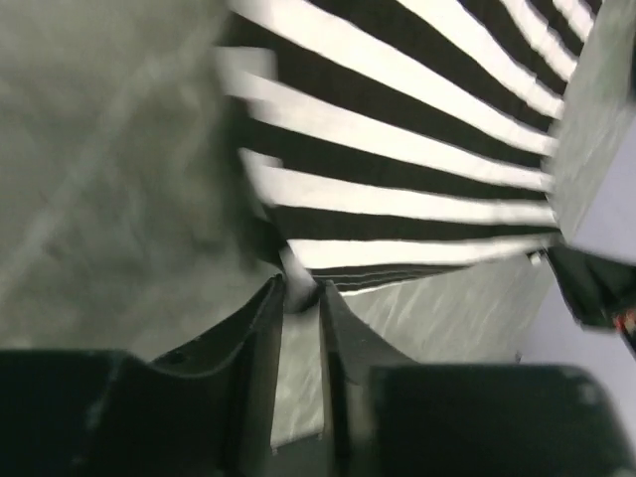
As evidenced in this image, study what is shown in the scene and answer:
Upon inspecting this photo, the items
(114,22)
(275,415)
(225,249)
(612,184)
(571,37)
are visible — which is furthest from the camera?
(612,184)

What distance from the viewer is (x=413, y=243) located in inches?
11.13

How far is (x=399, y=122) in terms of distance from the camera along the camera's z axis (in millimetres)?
230

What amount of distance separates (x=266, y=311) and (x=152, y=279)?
0.093 metres

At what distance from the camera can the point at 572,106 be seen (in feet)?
1.429

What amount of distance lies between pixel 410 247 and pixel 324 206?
0.097m

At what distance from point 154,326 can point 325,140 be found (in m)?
0.124

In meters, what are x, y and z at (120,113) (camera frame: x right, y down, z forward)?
(-0.072, -0.047, 0.142)

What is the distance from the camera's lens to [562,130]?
446mm

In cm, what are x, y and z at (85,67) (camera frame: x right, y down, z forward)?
(-7.8, -5.9, 13.0)

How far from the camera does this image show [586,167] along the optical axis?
56.7 centimetres

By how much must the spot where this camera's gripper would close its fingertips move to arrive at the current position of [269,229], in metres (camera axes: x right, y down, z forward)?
(-0.019, -0.024, 0.061)

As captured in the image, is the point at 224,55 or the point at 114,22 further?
the point at 224,55

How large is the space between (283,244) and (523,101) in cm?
25.7

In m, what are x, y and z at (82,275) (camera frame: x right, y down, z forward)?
(-0.094, 0.014, 0.156)

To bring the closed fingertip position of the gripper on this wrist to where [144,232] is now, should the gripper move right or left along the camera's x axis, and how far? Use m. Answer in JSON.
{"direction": "left", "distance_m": 0.068}

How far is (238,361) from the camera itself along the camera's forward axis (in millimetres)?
73

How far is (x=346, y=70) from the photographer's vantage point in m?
0.190

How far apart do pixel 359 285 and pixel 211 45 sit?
16.3 cm

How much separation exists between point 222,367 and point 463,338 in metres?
0.480

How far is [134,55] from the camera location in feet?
0.453

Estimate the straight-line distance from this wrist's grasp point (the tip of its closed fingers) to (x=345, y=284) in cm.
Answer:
9.6

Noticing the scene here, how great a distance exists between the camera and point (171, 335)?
0.196 meters

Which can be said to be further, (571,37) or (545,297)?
(545,297)

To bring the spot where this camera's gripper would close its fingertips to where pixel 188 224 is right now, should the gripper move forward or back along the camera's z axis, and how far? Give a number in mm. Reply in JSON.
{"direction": "forward", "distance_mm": 29}

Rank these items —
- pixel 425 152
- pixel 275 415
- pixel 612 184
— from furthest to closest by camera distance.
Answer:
pixel 612 184
pixel 275 415
pixel 425 152

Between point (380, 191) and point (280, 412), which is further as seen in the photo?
point (280, 412)
